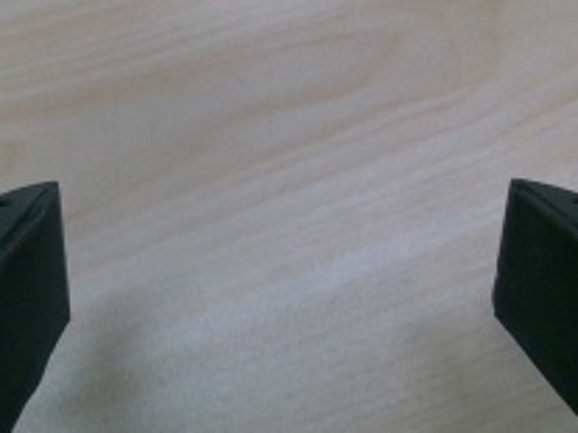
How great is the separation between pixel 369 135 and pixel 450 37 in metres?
0.037

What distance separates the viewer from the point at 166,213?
128 millimetres

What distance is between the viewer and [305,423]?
0.369 feet

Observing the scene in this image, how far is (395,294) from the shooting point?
12.4 centimetres

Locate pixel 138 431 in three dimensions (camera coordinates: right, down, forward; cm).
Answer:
(-2.7, 3.9, 10.9)

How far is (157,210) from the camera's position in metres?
0.128

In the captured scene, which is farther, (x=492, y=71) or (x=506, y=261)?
(x=492, y=71)

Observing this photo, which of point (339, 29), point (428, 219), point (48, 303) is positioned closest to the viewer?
point (48, 303)

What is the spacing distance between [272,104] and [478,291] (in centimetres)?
6.1

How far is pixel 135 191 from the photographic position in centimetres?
12.9

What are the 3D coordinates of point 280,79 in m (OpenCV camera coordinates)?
(-0.002, -0.033, 0.145)

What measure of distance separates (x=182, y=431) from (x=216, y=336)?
0.018 m

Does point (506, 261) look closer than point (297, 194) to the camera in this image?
Yes

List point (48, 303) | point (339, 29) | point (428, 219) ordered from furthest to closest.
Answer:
1. point (339, 29)
2. point (428, 219)
3. point (48, 303)

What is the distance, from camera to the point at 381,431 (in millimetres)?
113

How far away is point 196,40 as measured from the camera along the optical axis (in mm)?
149

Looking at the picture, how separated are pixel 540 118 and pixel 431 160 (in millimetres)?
29

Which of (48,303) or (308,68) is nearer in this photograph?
(48,303)

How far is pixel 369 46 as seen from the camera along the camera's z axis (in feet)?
0.498

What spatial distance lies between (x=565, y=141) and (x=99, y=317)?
11.0cm

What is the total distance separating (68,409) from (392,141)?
0.288ft

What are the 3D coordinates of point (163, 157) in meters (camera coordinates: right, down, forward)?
(-0.028, -0.013, 0.134)

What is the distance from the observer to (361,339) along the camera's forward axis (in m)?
0.120
